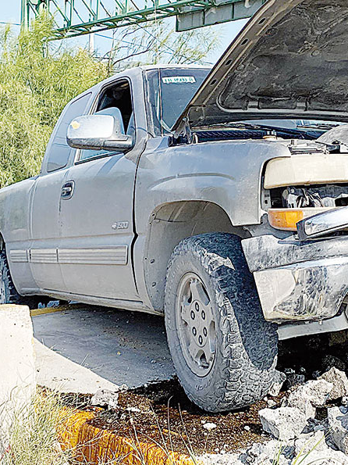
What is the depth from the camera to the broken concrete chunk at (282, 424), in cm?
304.1
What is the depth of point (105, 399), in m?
3.666
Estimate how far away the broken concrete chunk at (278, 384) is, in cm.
338.3
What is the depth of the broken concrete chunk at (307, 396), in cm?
338.7
